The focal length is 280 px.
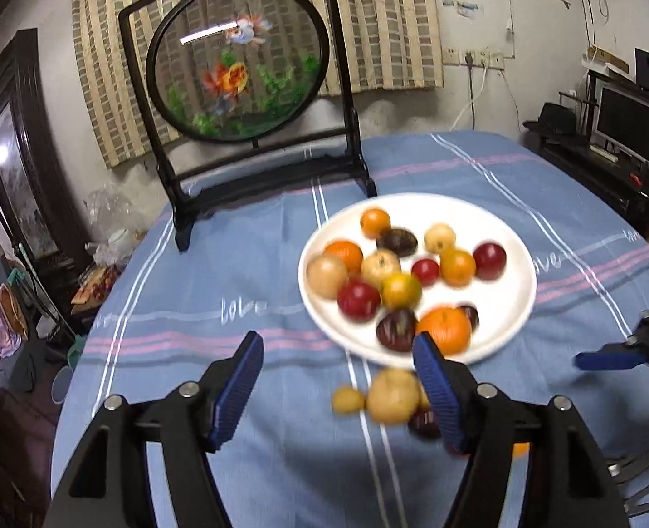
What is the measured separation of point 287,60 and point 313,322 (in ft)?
1.278

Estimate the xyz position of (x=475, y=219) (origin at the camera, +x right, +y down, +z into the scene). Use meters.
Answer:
(0.194, -0.058, 0.317)

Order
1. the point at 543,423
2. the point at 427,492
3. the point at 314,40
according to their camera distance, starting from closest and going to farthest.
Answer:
the point at 543,423 < the point at 427,492 < the point at 314,40

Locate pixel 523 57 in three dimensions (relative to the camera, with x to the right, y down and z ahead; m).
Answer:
(0.927, -0.982, 0.778)

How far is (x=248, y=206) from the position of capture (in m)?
0.493

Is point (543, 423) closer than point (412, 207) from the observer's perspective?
Yes

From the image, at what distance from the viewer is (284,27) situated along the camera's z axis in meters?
0.313

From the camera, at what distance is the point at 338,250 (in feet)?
0.940

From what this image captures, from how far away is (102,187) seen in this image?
3.154ft

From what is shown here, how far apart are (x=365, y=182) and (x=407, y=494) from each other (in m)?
0.431

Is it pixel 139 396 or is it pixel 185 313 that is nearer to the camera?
pixel 139 396

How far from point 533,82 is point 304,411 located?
158.6 centimetres

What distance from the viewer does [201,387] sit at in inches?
2.97

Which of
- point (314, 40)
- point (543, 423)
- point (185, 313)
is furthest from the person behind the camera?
point (314, 40)

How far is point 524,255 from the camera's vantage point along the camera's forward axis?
24.6 cm

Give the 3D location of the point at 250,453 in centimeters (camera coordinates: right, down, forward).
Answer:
(-6.1, 15.0, 18.0)

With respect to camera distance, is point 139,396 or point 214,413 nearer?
point 214,413

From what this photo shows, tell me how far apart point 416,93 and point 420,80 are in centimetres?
12.5

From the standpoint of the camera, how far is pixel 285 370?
9.36 inches

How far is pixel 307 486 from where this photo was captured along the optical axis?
15.5 centimetres

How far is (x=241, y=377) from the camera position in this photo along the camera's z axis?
8.8cm

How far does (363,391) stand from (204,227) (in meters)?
0.395

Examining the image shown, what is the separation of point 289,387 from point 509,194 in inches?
16.62
